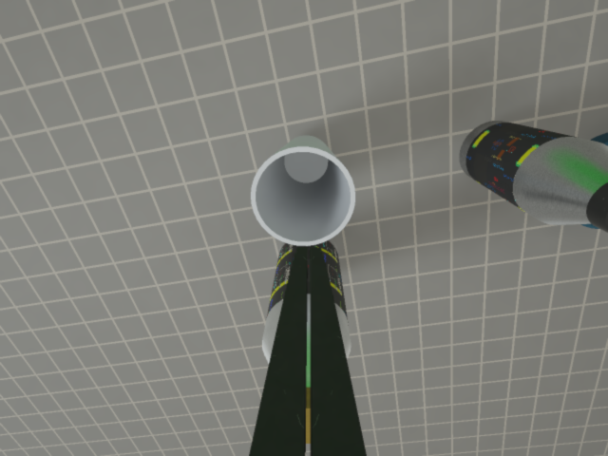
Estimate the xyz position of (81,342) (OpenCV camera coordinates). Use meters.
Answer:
(-0.285, 0.147, 0.414)

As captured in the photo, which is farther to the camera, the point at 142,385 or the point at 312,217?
the point at 142,385

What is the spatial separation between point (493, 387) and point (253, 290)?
13.56 inches

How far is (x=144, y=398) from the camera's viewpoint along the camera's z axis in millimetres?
455

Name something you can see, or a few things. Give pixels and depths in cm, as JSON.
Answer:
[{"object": "bottle", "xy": [541, 172], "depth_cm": 19.9}, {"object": "cup", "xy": [303, 193], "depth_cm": 29.2}]

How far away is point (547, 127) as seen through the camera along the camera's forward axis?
29.0cm

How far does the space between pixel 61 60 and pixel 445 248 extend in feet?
1.315

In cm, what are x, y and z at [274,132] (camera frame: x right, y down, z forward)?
(-2.8, -8.8, 29.8)

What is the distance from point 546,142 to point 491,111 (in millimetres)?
91

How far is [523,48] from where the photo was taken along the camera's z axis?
0.870 ft

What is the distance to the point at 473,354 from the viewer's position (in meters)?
0.406

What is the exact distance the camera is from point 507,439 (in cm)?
47.2

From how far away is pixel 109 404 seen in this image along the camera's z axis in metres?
0.462

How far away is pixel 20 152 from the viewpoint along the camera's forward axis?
0.312 metres

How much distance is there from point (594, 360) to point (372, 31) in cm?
47.0

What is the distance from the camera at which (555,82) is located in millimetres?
275

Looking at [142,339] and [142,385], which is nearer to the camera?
[142,339]

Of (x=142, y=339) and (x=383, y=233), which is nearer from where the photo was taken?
(x=383, y=233)
